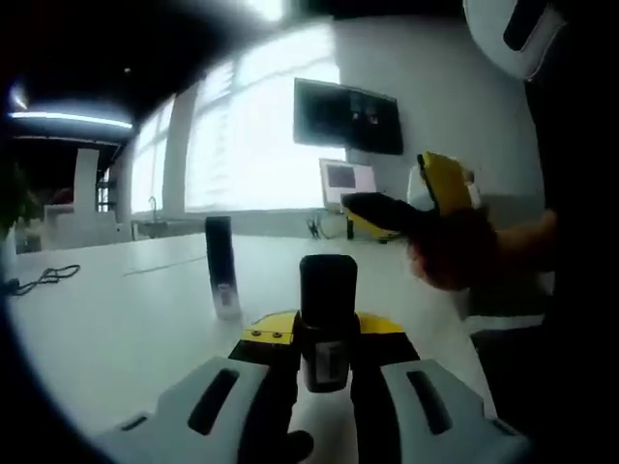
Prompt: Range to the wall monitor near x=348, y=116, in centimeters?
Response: 92.9 centimeters

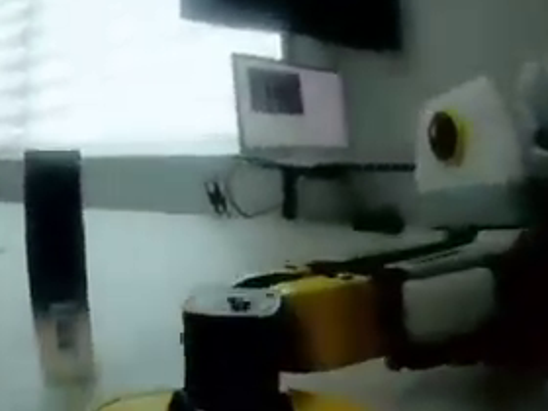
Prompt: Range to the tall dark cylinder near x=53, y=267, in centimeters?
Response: 17.6 centimeters

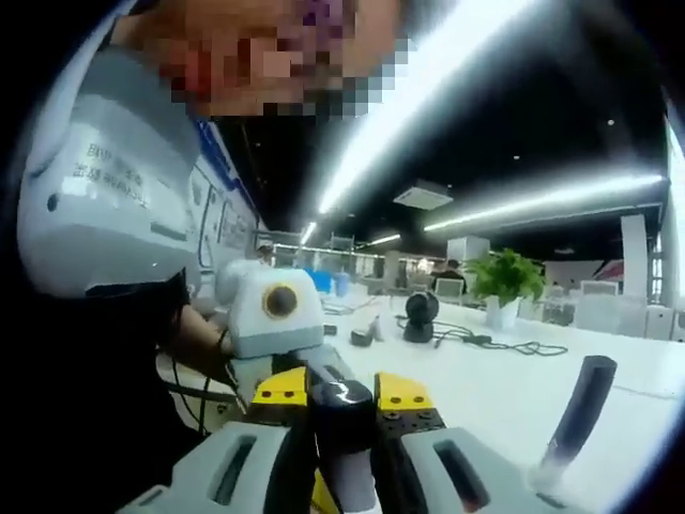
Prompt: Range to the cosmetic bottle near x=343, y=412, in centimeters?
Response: 7.5 centimeters

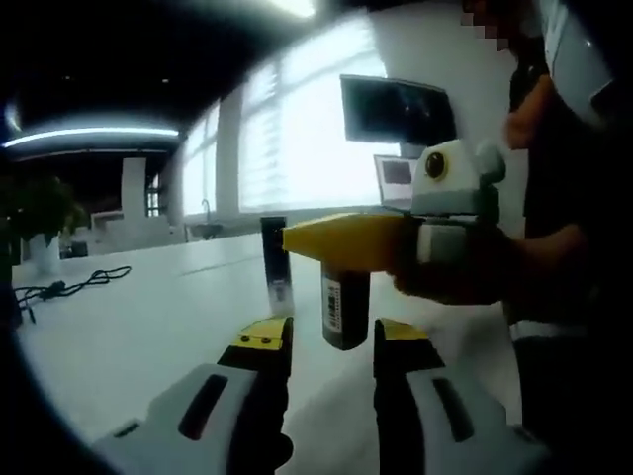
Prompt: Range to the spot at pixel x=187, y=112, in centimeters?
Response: 265.6 centimeters

